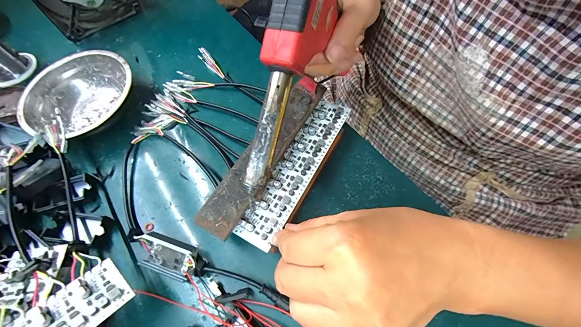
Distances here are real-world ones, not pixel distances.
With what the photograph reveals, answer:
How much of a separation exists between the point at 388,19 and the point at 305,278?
0.245m

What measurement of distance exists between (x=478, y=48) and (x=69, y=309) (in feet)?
1.150

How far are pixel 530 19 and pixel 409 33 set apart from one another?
0.281ft

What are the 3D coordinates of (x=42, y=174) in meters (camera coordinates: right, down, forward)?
(-0.253, 0.011, 0.261)

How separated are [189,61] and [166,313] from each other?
0.312m

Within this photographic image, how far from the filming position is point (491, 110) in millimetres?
204

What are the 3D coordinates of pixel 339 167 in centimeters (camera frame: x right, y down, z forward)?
(5.4, 0.4, 27.9)

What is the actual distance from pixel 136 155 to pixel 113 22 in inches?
10.66

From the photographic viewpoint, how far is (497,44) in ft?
0.622

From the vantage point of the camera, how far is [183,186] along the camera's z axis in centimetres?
27.9

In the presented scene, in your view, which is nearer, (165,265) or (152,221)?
(165,265)

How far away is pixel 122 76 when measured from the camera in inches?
13.19

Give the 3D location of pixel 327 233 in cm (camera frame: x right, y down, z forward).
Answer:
(2.1, 3.9, 14.4)

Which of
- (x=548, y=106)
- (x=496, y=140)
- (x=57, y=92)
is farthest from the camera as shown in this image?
(x=57, y=92)

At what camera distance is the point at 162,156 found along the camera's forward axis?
29.7cm

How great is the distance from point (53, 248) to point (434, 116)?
36.2 centimetres

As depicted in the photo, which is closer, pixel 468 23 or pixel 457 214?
pixel 468 23

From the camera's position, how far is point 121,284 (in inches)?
7.62

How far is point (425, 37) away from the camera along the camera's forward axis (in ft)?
0.757

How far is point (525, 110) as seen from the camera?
19.5 centimetres

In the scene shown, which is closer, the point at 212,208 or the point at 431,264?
the point at 431,264

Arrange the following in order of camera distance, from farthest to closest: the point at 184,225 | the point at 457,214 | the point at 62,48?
the point at 62,48
the point at 457,214
the point at 184,225

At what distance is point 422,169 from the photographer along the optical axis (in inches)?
11.44
